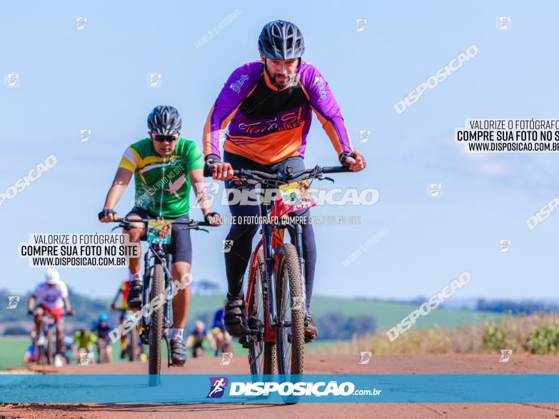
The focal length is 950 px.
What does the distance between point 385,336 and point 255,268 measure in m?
10.9

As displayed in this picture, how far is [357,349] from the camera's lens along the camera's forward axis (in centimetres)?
1754

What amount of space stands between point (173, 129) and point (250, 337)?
262 cm

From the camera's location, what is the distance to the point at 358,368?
11.1 metres

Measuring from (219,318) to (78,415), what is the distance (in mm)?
9575

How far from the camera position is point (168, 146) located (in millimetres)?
9541

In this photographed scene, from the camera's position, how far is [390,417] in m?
6.60

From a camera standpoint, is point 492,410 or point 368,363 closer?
point 492,410

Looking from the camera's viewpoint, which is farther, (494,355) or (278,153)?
(494,355)

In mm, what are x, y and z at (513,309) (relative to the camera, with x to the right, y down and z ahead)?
(4184, 1786, 16941)

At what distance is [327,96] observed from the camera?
25.1ft

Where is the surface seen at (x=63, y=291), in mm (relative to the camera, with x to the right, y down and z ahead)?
(-3841, 1463, 17011)

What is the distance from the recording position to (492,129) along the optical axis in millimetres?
12702

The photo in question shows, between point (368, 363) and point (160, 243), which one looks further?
point (368, 363)

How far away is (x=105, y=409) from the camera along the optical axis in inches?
299

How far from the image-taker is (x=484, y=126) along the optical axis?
12.7m

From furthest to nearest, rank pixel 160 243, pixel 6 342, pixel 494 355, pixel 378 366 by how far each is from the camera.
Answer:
pixel 6 342 → pixel 494 355 → pixel 378 366 → pixel 160 243

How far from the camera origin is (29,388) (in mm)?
10040

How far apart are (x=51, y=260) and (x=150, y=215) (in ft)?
9.47

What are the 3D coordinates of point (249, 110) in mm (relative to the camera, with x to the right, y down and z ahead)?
(-245, -804, 7766)

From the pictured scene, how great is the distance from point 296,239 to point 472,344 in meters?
9.78

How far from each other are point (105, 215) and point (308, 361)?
4.34 metres

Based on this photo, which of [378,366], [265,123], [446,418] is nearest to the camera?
[446,418]
